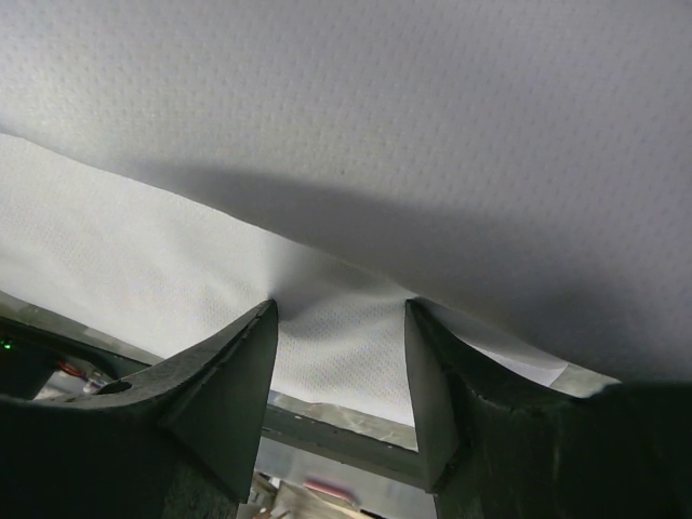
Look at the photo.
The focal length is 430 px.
Prompt: How far apart are pixel column 606, row 205 and pixel column 266, row 205 in real space, point to point, in mm?
Response: 70

Prompt: What's nearer the camera in this picture, pixel column 360, row 203 or pixel column 351, row 335?
Response: pixel column 360, row 203

Prompt: How far into the scene is pixel column 243, row 391, counting from the camera, in mm?
Response: 105

